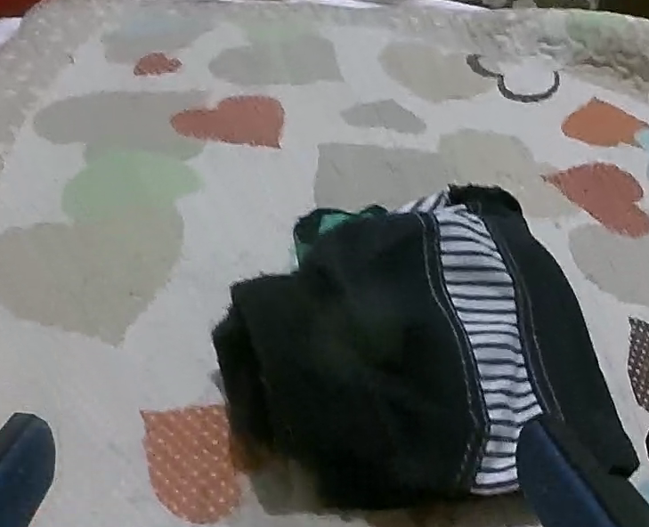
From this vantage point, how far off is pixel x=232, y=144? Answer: About 39.5 centimeters
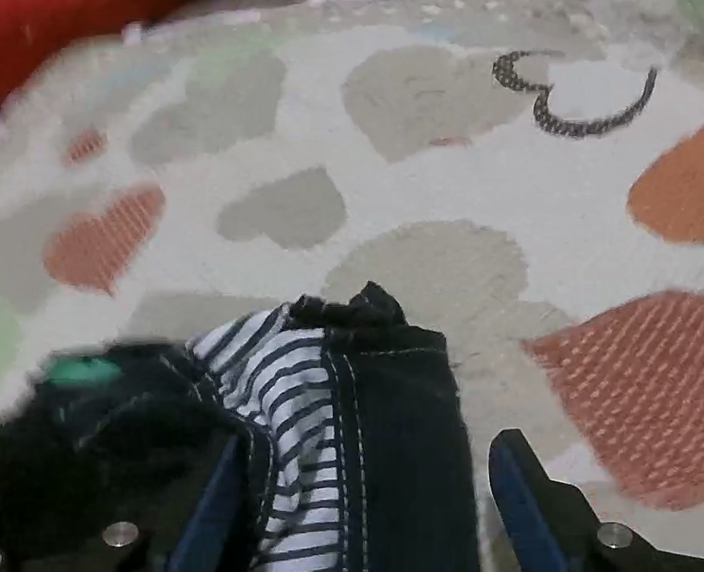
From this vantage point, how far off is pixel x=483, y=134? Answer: About 26.2 centimeters
